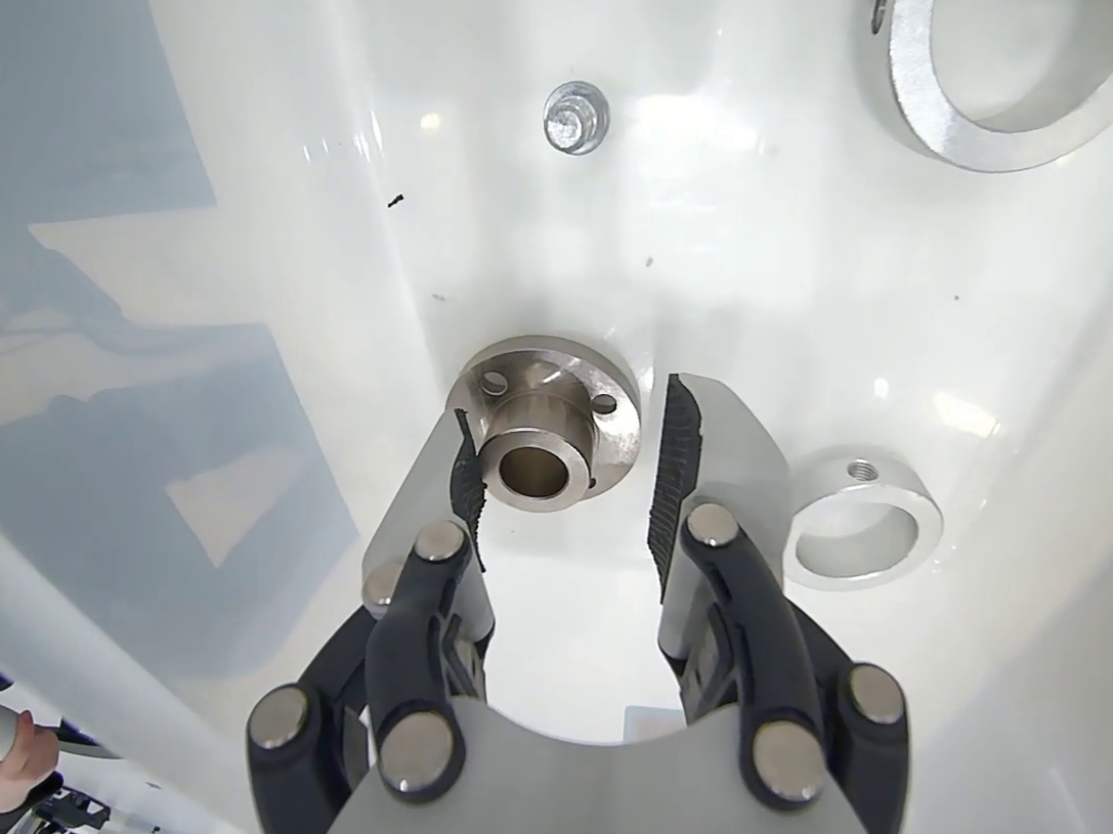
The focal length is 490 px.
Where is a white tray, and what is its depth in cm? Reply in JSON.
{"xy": [1003, 325], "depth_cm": 11.7}
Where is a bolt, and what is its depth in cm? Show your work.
Location: (574, 117)
Edge pixels: (543, 118), (608, 118)
Apparent span = 608 - 543 = 65 px
Actual span ≈ 1.3 cm
Depth = focal length · actual span / apparent span = 490 · 1.3 / 65 = 9.8 cm
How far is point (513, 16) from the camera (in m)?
0.089
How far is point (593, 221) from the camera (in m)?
0.111
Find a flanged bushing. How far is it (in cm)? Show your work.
Location: (595, 387)
Edge pixels: (510, 339), (590, 497)
Apparent span = √((590 - 510)² + (497 - 339)²) = 177 px
Actual span ≈ 4.6 cm
Depth = focal length · actual span / apparent span = 490 · 4.6 / 177 = 12.7 cm
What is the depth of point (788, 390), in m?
0.134
